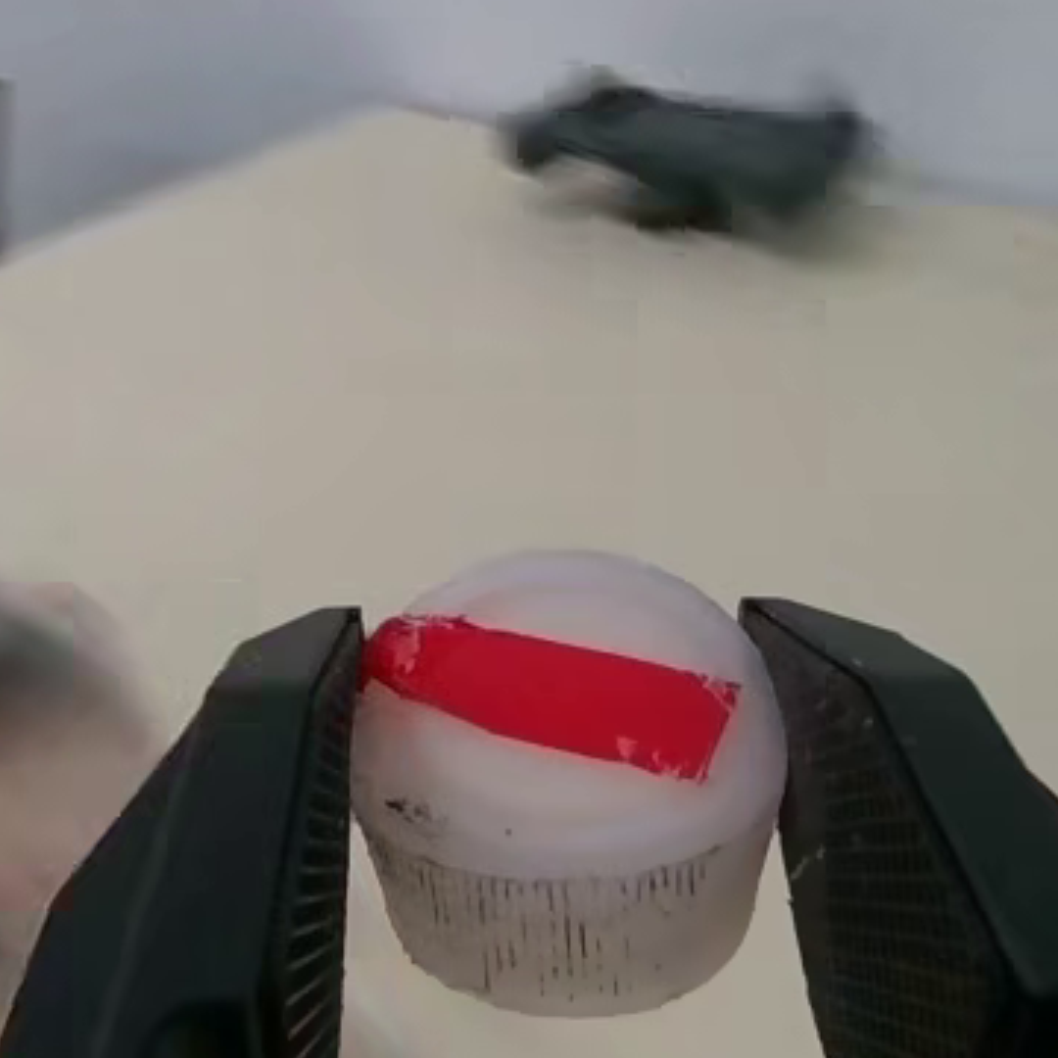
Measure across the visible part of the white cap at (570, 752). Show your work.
Real size ~ 3.6 cm
Edge pixels: (570, 553), (570, 1015)
Apparent size = 1015 - 553 = 462 px
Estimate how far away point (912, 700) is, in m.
0.074
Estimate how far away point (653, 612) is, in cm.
9.0
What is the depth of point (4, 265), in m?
0.772
